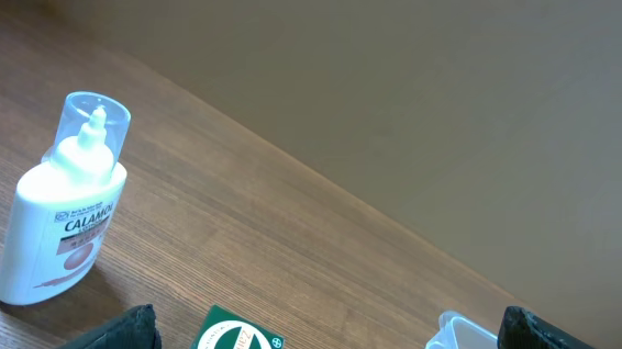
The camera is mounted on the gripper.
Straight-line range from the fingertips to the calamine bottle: 16.9cm.
